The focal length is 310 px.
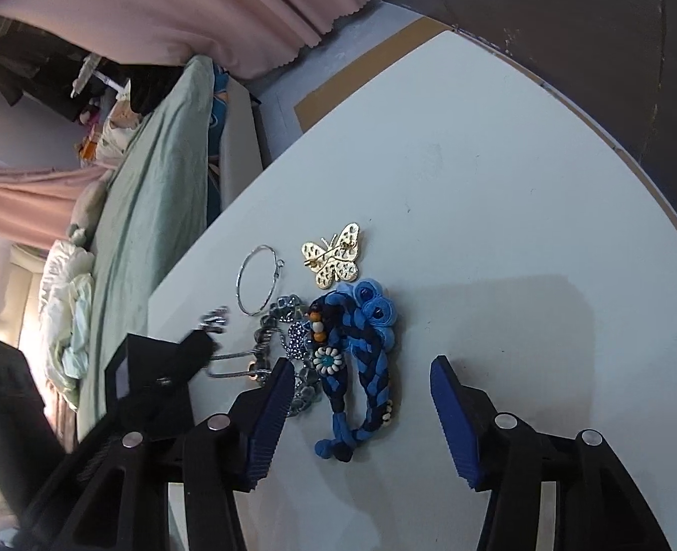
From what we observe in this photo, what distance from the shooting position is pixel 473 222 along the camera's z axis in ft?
0.425

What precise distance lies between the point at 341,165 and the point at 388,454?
0.564 ft

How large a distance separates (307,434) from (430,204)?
13.9 centimetres

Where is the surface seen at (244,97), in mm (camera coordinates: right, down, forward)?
(-435, -804, 1181)

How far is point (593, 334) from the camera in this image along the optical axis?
85mm

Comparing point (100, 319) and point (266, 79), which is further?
point (266, 79)

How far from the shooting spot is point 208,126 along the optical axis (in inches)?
30.15

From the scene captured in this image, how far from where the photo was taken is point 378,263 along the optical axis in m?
0.157

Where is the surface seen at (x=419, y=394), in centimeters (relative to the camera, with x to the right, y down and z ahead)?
(3.5, 5.2, 12.4)

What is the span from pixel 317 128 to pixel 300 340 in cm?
16.2

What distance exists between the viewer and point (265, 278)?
20.9 centimetres

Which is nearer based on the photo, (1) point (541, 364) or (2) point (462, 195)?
(1) point (541, 364)

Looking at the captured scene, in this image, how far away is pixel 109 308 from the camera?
53.0 centimetres

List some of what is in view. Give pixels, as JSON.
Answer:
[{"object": "blue braided bracelet", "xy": [360, 360]}, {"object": "necklace", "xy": [285, 335]}]

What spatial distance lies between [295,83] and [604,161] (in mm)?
1452

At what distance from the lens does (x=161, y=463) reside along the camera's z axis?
5.9 centimetres

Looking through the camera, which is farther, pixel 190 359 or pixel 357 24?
pixel 357 24

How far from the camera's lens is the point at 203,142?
2.327 feet
